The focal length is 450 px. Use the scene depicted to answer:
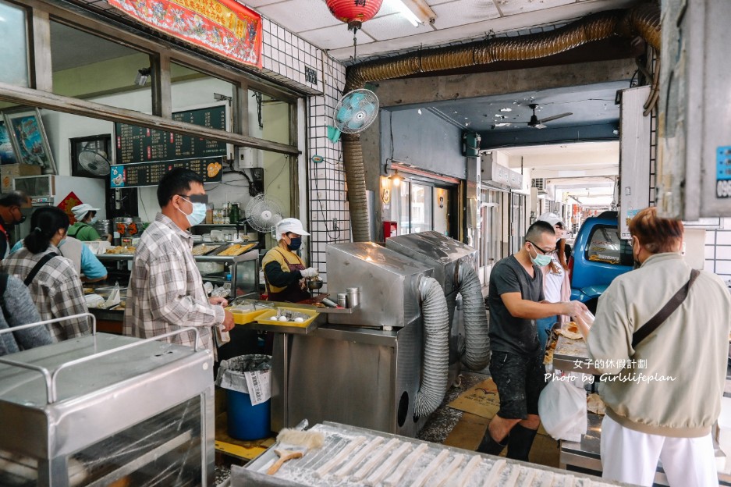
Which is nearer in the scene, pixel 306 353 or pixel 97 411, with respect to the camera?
pixel 97 411

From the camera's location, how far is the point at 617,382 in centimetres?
223

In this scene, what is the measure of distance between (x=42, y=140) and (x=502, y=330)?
8.57 meters

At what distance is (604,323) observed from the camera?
2.12 meters

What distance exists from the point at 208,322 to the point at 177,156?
16.2 feet

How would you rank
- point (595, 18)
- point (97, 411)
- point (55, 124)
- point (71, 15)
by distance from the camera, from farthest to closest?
point (55, 124), point (595, 18), point (71, 15), point (97, 411)

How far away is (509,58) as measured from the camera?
5008 millimetres

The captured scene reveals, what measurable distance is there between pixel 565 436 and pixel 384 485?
6.80ft

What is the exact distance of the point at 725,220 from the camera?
370 centimetres

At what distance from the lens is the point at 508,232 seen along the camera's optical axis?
15344 mm

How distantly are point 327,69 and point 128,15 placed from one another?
2687 mm

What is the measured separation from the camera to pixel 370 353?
3576 mm

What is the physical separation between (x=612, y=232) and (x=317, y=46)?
4505 mm

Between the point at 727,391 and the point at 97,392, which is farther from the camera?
the point at 727,391

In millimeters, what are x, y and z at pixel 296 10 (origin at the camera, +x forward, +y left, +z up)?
(4461, 694, 2328)

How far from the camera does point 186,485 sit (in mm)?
1450

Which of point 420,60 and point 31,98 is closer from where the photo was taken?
point 31,98

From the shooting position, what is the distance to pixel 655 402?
208 centimetres

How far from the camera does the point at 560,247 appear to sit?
5.77 m

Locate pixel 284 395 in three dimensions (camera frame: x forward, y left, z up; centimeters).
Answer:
(386, 70, -131)

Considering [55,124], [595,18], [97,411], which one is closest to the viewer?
[97,411]

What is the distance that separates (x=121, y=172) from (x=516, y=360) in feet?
23.5

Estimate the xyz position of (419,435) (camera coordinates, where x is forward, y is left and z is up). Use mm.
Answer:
(4117, -497, -1767)
